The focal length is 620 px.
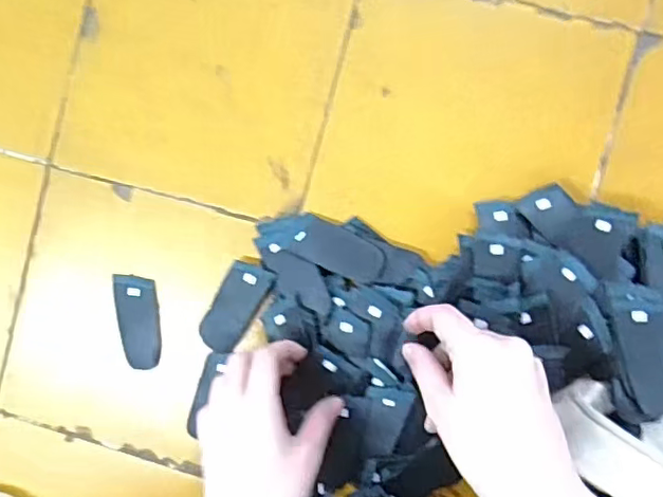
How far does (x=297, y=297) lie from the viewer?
447 mm

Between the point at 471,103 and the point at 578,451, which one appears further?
the point at 471,103

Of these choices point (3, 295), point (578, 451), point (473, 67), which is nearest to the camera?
point (578, 451)

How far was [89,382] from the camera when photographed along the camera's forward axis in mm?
487

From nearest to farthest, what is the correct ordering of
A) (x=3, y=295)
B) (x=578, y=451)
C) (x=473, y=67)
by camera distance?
1. (x=578, y=451)
2. (x=473, y=67)
3. (x=3, y=295)

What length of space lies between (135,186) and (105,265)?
0.07m

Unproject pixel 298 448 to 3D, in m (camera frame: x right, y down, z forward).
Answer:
(-0.021, 0.127, 0.392)

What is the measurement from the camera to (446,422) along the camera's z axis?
1.140ft

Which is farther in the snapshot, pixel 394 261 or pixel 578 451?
pixel 394 261

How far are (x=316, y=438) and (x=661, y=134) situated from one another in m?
0.33

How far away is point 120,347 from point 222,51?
0.785 ft

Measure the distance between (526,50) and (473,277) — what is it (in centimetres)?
16.9

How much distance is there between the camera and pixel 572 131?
1.441ft

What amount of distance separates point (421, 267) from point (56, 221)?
11.09 inches

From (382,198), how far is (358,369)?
12.6cm

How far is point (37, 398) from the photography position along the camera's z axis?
1.611 feet

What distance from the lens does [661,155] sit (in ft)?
1.48

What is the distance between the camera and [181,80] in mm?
467

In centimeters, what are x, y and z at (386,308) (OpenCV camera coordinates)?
(3.9, 4.3, 44.3)

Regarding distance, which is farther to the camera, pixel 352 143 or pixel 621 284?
pixel 352 143

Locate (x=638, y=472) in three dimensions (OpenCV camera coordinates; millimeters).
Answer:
(188, 137, 377)

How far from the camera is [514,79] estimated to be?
43.7 cm

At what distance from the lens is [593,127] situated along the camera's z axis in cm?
43.8
